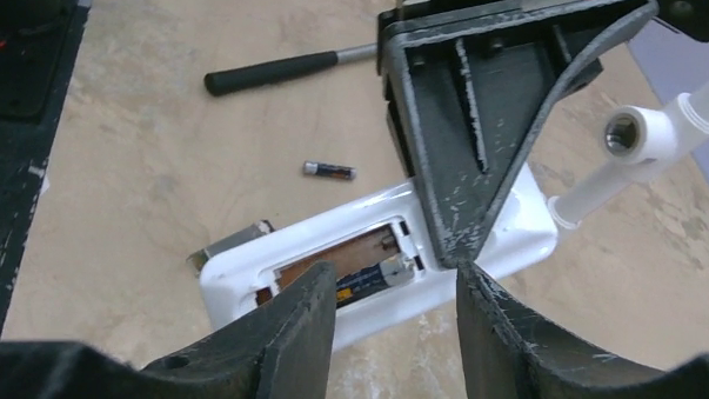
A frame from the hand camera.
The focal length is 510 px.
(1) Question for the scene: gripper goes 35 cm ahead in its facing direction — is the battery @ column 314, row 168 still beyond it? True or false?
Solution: false
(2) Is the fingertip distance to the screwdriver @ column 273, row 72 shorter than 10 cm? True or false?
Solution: false
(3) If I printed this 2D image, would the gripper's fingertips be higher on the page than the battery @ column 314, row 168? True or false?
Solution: false
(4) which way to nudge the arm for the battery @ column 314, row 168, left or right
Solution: left
